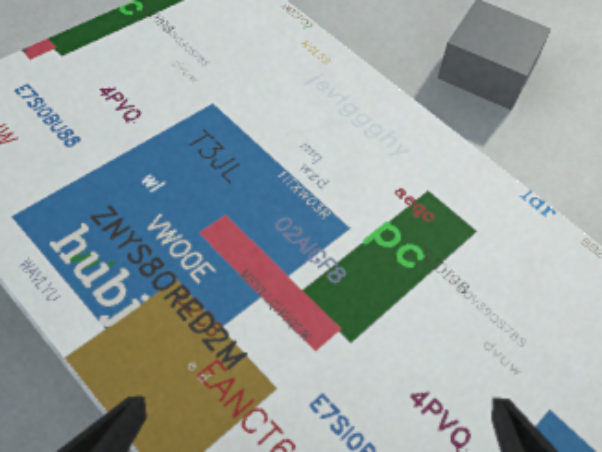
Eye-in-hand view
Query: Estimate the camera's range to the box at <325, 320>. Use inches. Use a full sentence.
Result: The distance from the camera to the box at <325, 320> comes out to 5.8 inches.
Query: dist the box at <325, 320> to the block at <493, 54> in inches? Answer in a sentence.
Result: The 3D distance between the box at <325, 320> and the block at <493, 54> comes to 4.6 inches.
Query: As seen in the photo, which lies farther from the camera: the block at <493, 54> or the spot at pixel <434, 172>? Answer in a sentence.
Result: Between the block at <493, 54> and the spot at pixel <434, 172>, the object deeper in the scene is the block at <493, 54>.
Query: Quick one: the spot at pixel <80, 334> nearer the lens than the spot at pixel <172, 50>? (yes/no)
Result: yes
